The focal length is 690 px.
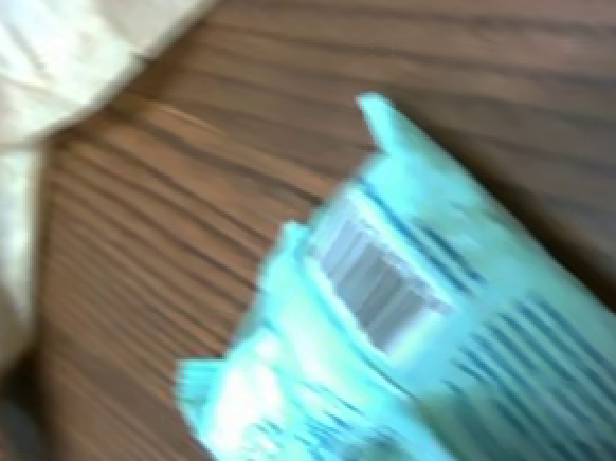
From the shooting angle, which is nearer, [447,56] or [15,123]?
[447,56]

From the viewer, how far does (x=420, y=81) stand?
0.128 metres

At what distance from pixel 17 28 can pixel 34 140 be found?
0.115 ft

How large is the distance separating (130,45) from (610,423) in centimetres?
11.7

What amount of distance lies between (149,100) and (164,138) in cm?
1.0

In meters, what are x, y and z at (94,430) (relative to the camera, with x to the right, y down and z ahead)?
(-0.062, 0.058, 0.194)

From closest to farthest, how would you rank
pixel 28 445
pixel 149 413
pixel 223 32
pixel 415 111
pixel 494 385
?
pixel 494 385
pixel 415 111
pixel 223 32
pixel 149 413
pixel 28 445

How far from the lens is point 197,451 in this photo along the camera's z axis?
169 millimetres

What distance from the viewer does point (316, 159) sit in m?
0.142

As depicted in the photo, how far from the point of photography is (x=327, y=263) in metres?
0.124

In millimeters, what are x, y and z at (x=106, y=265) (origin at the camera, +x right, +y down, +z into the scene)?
(-54, 10, 184)

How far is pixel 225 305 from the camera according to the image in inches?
6.29

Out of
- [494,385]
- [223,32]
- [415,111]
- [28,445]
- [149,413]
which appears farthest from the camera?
[28,445]

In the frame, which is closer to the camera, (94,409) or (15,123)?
(15,123)

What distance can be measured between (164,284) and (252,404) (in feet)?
0.168

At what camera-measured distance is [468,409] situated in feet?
0.359

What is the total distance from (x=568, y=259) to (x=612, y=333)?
0.050 feet

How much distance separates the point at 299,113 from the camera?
0.144 meters

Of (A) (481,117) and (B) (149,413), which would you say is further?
(B) (149,413)

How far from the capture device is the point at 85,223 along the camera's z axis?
0.188 m

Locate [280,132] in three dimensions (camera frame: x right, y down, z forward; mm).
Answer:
(-6, -21, 147)

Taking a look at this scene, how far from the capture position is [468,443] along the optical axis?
0.109 meters

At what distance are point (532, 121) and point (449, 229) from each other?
23 mm
